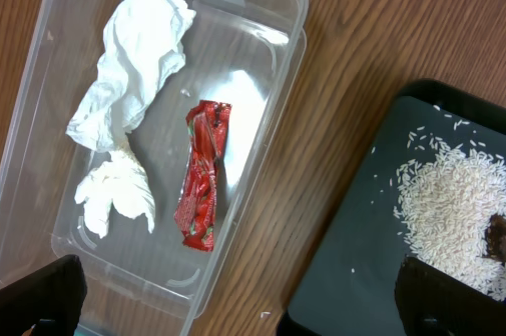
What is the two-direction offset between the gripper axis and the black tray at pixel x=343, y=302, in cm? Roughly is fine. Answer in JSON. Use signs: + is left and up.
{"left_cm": -10, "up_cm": -20}
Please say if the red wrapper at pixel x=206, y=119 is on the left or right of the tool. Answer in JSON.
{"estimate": "left"}
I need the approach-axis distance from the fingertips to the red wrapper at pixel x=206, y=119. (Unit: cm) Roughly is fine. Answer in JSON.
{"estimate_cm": 22}
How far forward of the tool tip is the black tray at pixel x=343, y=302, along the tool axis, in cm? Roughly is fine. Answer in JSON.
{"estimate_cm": 16}
